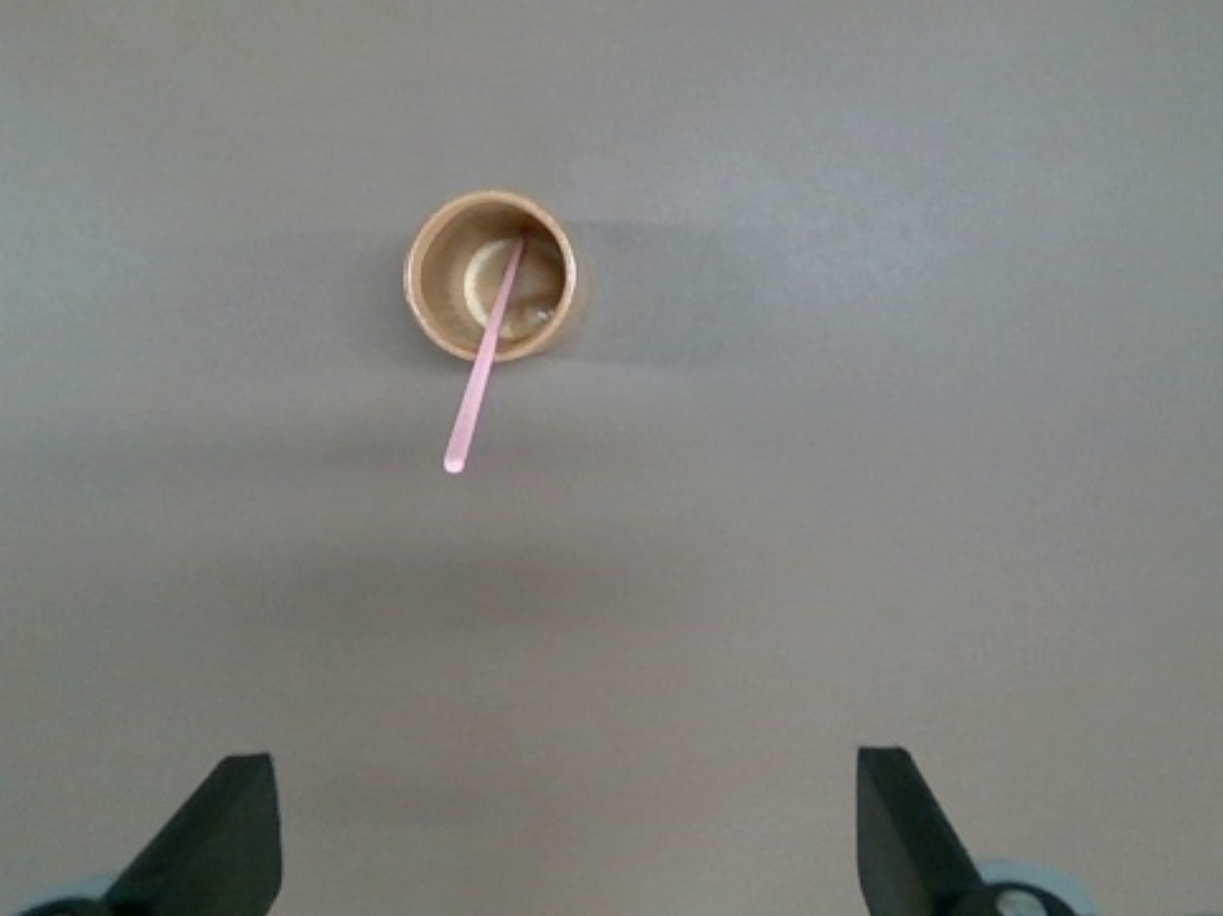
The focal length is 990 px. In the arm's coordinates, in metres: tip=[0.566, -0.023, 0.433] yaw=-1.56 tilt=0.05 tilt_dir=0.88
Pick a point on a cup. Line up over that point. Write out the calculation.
Cup: pixel (465, 280)
Spot straight below the gripper: (637, 450)
Error right in the image ≈ -0.097 m
Error up in the image ≈ 0.102 m
Image right, in the arm's axes = (cos(yaw), sin(yaw)) = (cos(-1.56), sin(-1.56)) = (0.011, -1.000)
Image up, in the arm's axes = (-sin(yaw), cos(yaw)) = (1.000, 0.011)
Move = error right · image right + error up · image up = -0.097 · (0.011, -1.000) + 0.102 · (1.000, 0.011) = (0.101, 0.098) m
New position = tip + move = (0.566, -0.023) + (0.101, 0.098) = (0.667, 0.075) m
Distance to move = √(0.101² + 0.098²) = 0.141 m
Lined up already (within 0.02 m)? 0.141 ≥ 0.02, so no
